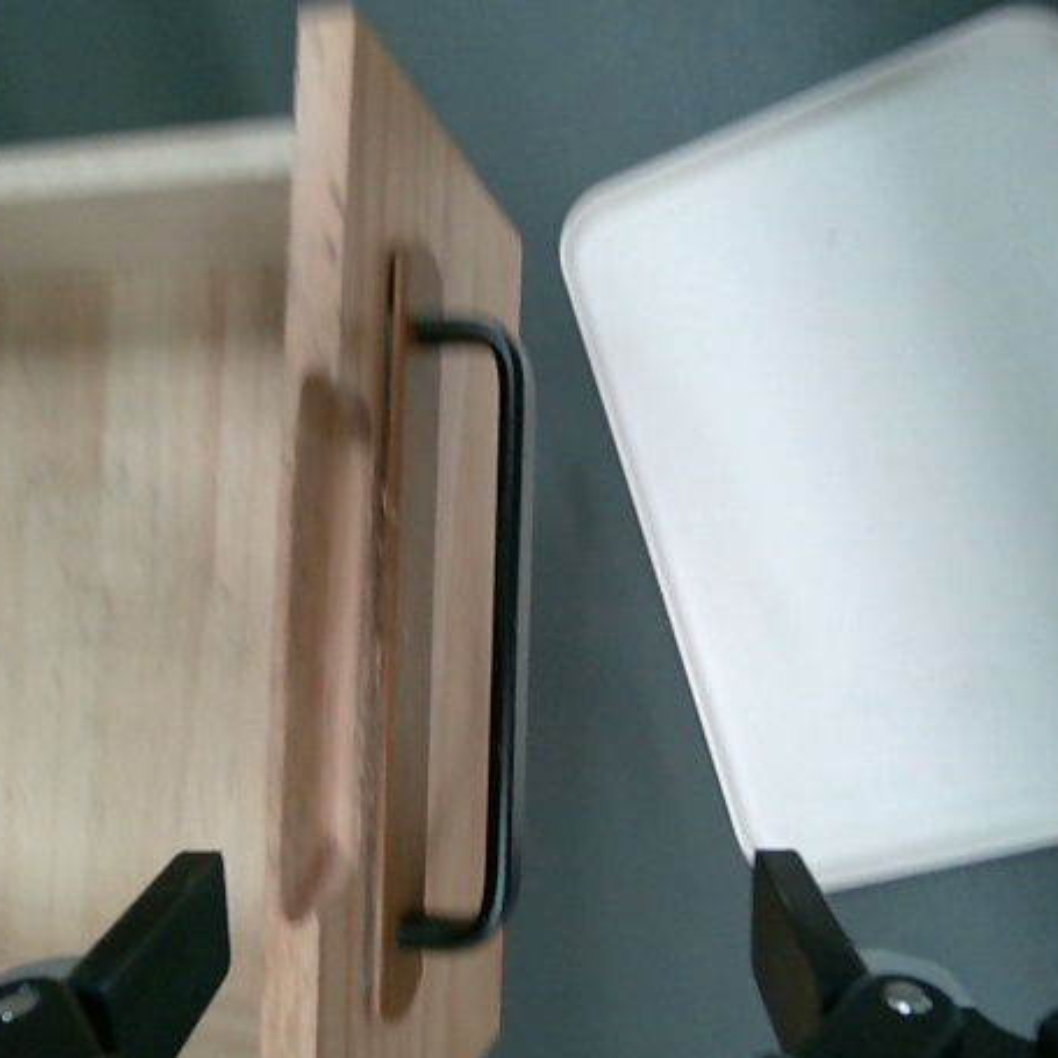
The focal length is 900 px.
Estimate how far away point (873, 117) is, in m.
0.454
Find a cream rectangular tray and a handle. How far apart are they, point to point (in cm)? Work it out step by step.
Cream rectangular tray: at (952, 505), depth ~ 44.1 cm
Handle: at (424, 931), depth ~ 22.9 cm
Offset in the image plane ~ 26.4 cm
Depth offset = 44.1 - 22.9 = 21.2 cm
Straight-line distance = sqrt(offset in the image plane**2 + depth offset**2) = sqrt(26.4**2 + 21.2**2) = 33.9 cm
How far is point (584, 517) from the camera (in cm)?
49.1
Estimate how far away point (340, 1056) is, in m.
0.209
